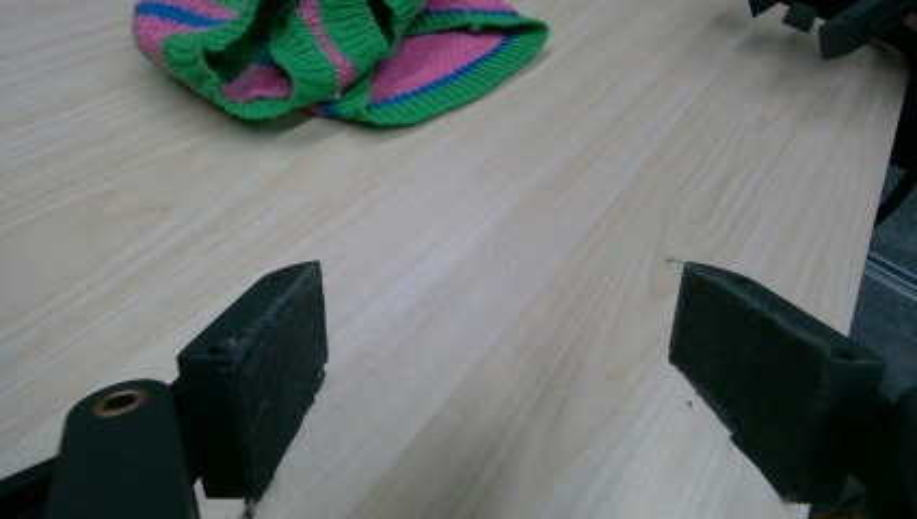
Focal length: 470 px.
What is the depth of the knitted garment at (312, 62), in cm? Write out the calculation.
True span ≈ 18.5 cm
Opposite edges: (156, 62), (526, 62)
Span in the image = 526 - 156 = 370 px
Depth = focal length · true span / span in the image = 470 · 18.5 / 370 = 23.5 cm
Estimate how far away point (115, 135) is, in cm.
20.2
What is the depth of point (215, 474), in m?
0.07
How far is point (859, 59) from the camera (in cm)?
33.7
